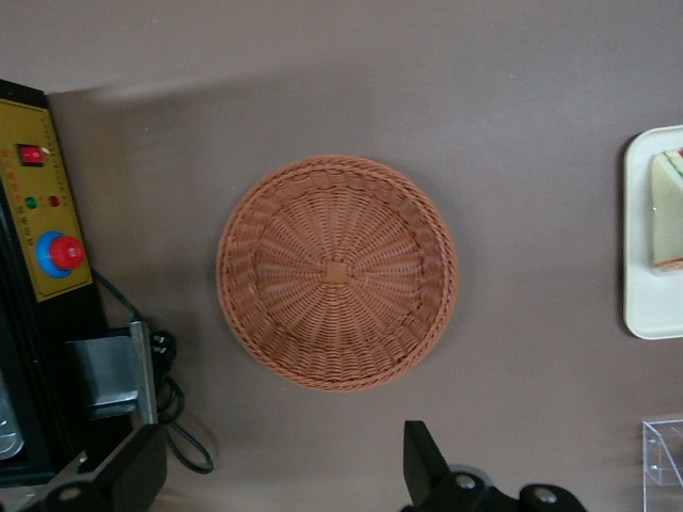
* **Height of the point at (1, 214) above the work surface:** 13.7 cm
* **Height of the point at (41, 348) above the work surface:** 12.7 cm
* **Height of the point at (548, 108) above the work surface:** 0.0 cm
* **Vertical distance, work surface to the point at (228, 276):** 5.2 cm
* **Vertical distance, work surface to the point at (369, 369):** 4.1 cm
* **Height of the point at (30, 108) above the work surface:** 4.7 cm
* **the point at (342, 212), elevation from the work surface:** 1.7 cm
